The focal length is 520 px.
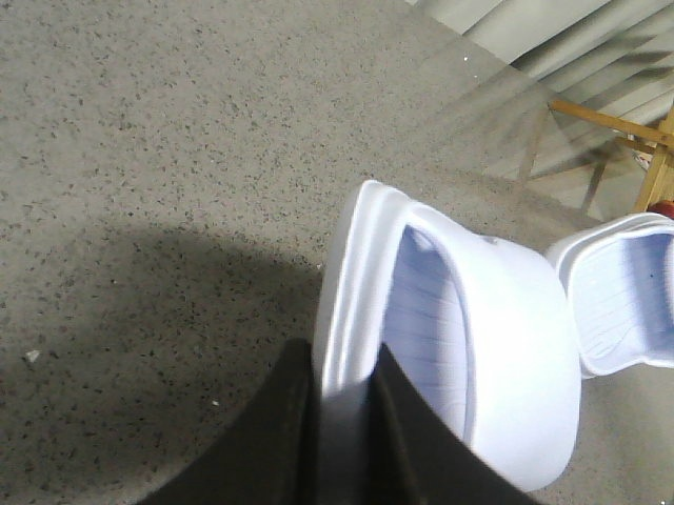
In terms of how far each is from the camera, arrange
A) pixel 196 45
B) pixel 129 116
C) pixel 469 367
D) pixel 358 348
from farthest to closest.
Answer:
pixel 196 45 → pixel 129 116 → pixel 469 367 → pixel 358 348

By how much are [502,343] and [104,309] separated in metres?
0.157

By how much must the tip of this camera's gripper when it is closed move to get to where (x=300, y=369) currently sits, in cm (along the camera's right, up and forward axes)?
(-0.6, 0.7, -2.0)

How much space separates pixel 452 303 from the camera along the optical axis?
6.34 inches

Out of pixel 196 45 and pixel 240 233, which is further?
pixel 196 45

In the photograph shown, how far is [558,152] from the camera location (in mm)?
856

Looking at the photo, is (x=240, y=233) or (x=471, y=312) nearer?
(x=471, y=312)

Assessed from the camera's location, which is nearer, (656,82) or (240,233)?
(240,233)

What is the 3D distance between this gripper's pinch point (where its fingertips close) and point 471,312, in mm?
49

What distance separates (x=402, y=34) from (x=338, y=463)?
54.3 cm

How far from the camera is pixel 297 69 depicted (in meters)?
0.389

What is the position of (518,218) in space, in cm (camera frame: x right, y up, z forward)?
(21.2, 1.6, 61.0)

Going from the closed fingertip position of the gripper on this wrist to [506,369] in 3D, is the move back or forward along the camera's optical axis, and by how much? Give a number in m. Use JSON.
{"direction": "forward", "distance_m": 0.035}

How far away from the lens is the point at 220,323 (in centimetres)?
25.3

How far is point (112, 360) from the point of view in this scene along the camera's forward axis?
0.209 meters

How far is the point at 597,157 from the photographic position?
1064 mm

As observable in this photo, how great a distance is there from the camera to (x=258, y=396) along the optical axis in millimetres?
87

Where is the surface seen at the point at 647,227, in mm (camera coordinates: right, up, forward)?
(210, 3, 356)

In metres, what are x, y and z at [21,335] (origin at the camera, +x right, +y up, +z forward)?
(-0.114, -0.037, 0.189)

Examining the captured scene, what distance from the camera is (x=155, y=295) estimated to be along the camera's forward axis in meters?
0.234

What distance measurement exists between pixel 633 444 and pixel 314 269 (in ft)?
1.603

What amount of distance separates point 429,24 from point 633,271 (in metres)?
0.403

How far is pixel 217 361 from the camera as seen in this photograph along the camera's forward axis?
24.4 cm

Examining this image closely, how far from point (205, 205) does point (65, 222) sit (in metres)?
0.073

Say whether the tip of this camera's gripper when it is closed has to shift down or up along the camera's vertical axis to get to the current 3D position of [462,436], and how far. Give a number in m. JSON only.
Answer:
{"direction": "down", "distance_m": 0.024}

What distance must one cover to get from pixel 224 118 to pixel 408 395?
25.4cm

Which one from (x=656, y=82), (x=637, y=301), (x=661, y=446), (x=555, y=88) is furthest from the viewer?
(x=656, y=82)
